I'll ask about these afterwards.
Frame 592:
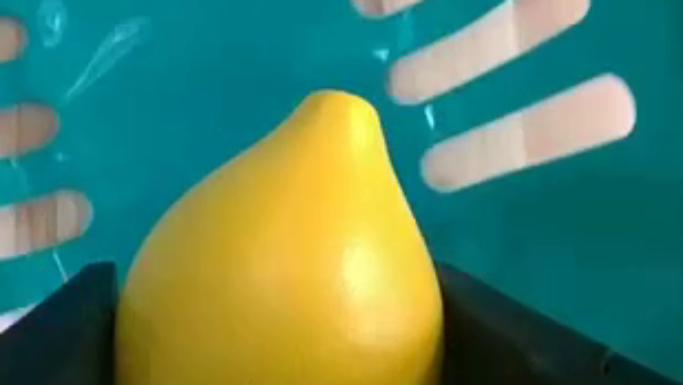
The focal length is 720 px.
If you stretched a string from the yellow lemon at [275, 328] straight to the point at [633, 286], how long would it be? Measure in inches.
approximately 3.9in
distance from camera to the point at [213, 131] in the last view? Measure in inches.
approximately 7.8in
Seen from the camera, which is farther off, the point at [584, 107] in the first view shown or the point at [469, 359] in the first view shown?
the point at [584, 107] in the first view shown
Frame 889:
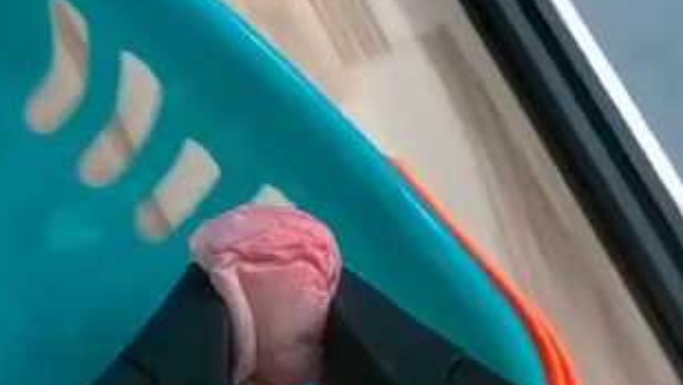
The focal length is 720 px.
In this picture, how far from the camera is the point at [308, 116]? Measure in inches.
approximately 6.1in
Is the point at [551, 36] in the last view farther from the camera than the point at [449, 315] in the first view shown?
yes
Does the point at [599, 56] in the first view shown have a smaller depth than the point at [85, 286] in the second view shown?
yes
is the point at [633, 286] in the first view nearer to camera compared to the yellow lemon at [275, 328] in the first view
no
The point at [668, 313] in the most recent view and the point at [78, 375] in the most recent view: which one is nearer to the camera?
the point at [78, 375] in the most recent view
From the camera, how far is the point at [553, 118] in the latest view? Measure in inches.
approximately 10.9in
